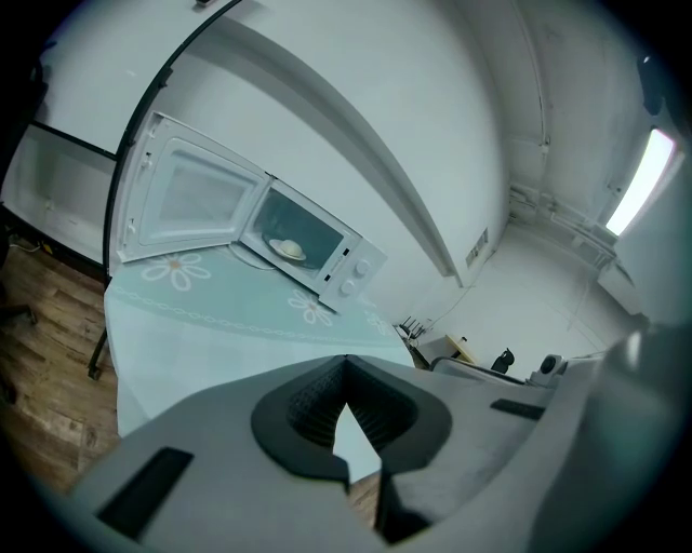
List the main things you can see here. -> Gripper, open microwave, plate with a pale item, table with flowered cover, wooden-look floor, white walls, ceiling light
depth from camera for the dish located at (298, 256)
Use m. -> 0.549 m
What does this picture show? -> A wide-angle view past a gripper shows a white microwave with its door open, holding a plate with a pale item on it, on a table with a light green flowered cover.
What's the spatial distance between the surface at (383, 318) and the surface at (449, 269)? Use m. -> 1.754 m
